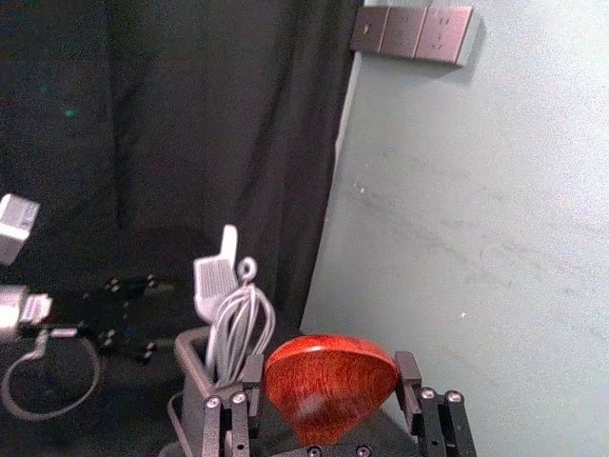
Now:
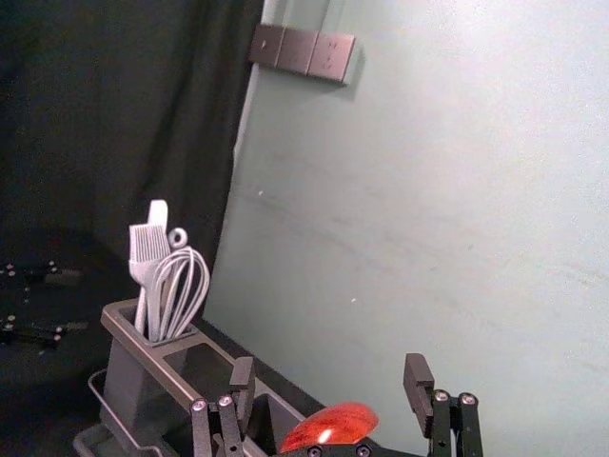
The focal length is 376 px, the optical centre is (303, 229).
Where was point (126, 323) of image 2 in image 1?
[195, 357]
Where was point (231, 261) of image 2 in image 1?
[333, 259]
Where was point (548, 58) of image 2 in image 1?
out of view
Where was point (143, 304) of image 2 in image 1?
[214, 334]
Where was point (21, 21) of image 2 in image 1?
[139, 42]
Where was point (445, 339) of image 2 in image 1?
[581, 377]
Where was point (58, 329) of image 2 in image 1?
[150, 346]
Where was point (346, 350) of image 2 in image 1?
[453, 368]
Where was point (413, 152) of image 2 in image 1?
[546, 145]
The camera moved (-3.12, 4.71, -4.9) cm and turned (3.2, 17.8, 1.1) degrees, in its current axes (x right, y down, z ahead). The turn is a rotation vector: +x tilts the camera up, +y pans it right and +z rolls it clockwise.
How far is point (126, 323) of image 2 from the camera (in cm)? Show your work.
Same point in image 1: (195, 357)
Lens distortion: small
With the camera's turn undone = (195, 357) rotated by (-3.2, -17.8, -1.1) degrees = (50, 407)
Disparity in y = 407 - 323 = 84 px
Pixels from centre = 407 - 229 = 178 px
Depth = (focal length × move down - pixels from centre × move ahead) / disparity = (376 × 4.71 - 178 × (-4.9)) / 84 = (1770.96 - (-872.2)) / 84 = 2643.16 / 84 = 31.5 cm
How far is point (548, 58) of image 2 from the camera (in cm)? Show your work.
Same point in image 1: out of view, so can't triangulate
Depth ≈ 60.4 cm
